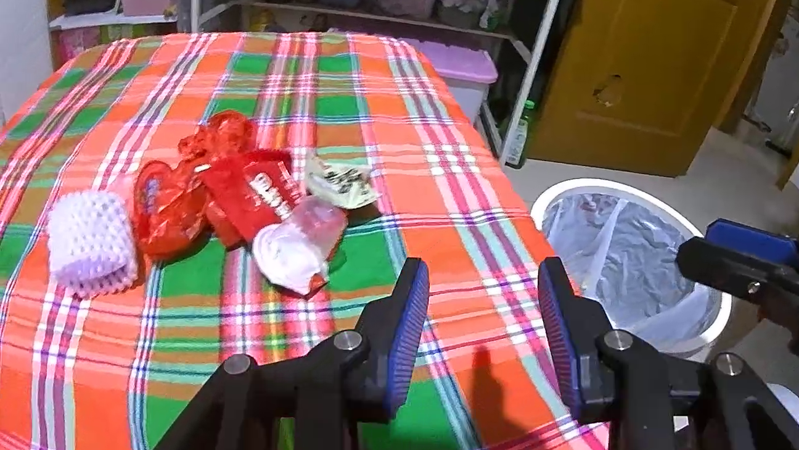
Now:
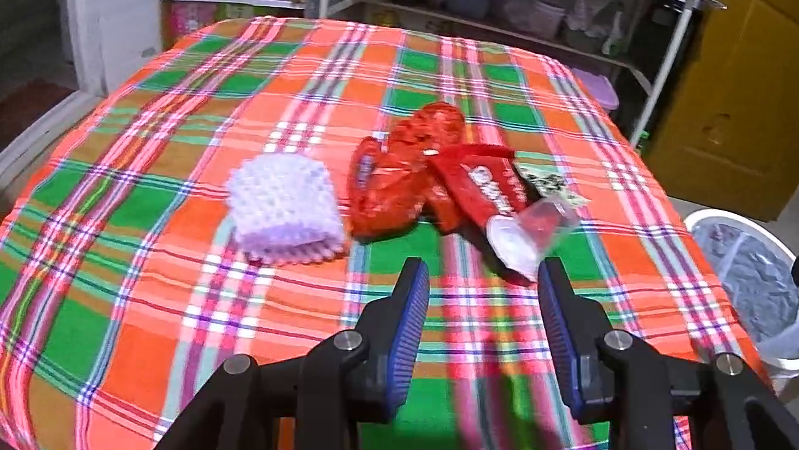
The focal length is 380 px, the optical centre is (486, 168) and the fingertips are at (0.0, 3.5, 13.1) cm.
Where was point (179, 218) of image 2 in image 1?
[28, 263]
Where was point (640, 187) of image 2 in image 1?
[466, 169]
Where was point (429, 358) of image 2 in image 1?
[204, 379]
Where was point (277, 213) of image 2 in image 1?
[80, 248]
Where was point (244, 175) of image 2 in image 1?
[57, 216]
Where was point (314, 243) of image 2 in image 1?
[114, 273]
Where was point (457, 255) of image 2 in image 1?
[239, 270]
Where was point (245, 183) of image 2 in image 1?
[54, 224]
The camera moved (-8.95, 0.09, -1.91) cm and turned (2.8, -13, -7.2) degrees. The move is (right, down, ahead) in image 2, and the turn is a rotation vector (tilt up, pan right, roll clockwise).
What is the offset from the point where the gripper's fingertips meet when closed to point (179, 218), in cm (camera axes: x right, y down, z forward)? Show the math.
Match in image 1: (28, 263)
Lens distortion: too large to triangulate
Depth by eye ≈ 18.0 cm
Right of the camera ≈ -19.4 cm
Down from the camera ≈ 3.1 cm
Offset = (right, down, depth) - fingertips = (-19.4, 3.1, 18.0) - (0.0, 3.5, 13.1) = (-19.4, -0.4, 4.9) cm
If I closed now, would that point be between the fingertips? no
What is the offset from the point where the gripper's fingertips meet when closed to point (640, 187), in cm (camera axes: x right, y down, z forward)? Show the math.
Match in image 1: (466, 169)
Lens distortion: too large to triangulate
Depth by eye ≈ 33.7 cm
Right of the camera ≈ 14.5 cm
Down from the camera ≈ 1.8 cm
Offset = (right, down, depth) - fingertips = (14.5, 1.8, 33.7) - (0.0, 3.5, 13.1) = (14.5, -1.7, 20.6) cm
If I closed now, would that point be between the fingertips? no
